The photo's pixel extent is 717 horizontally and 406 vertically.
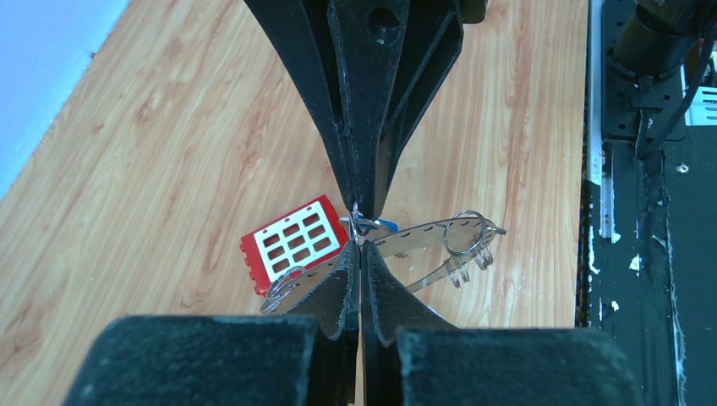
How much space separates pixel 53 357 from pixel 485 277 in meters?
0.46

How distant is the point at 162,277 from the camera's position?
1.313 ft

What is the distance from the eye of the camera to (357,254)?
0.423 ft

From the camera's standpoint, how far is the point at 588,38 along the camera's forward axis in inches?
16.77

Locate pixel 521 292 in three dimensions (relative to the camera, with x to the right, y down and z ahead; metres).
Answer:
(0.141, 0.077, 0.329)

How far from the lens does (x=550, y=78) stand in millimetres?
411

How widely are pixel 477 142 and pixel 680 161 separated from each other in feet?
0.62

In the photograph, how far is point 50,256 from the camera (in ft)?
1.44

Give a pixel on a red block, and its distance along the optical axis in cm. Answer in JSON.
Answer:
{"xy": [294, 247], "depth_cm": 34.8}

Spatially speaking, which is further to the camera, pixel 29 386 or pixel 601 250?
pixel 29 386

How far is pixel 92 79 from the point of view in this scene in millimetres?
555

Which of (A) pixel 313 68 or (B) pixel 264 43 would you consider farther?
(B) pixel 264 43

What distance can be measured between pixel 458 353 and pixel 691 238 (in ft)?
1.30

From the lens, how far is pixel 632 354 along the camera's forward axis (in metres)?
0.29

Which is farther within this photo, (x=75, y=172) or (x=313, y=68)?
(x=75, y=172)

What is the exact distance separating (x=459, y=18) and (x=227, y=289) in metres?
0.34

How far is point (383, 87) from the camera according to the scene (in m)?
0.10

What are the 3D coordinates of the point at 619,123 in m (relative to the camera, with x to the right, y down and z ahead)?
(0.260, -0.084, 0.369)
